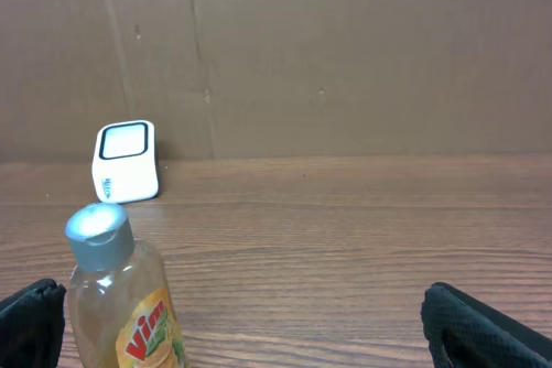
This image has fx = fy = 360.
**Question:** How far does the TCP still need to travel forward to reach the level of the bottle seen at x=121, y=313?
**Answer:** 6.9 centimeters

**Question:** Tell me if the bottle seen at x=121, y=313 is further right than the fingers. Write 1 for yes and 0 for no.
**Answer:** 0

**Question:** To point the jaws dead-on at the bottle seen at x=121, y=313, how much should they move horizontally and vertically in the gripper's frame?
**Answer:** 7.0 centimeters left, then 7.9 centimeters down

